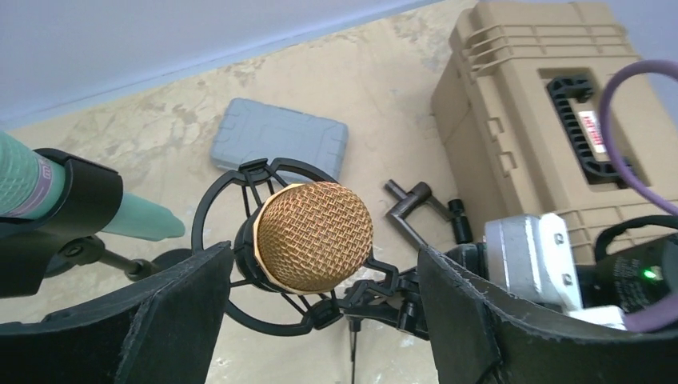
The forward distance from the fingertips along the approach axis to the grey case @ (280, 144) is 327 millimeters.
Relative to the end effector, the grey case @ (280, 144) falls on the left.
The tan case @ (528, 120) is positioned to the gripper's right.
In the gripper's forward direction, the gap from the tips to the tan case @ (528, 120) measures 247 millimeters.
